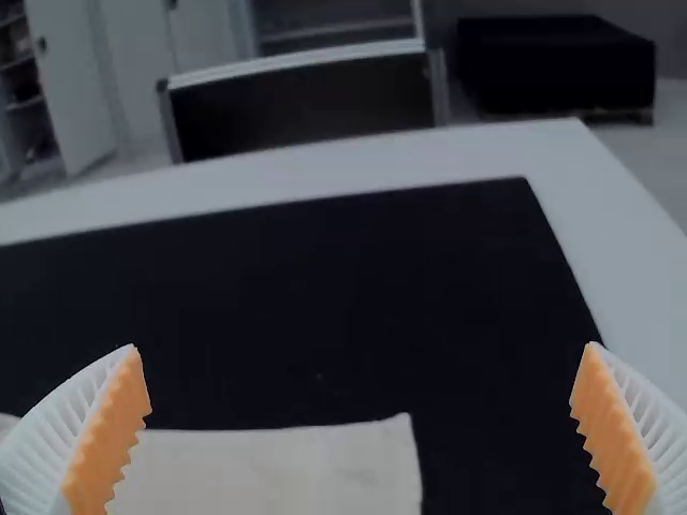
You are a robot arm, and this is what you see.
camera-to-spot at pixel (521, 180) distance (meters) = 0.78
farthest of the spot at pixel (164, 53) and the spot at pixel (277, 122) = spot at pixel (164, 53)
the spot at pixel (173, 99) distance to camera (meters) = 1.56
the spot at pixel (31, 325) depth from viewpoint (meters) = 0.64
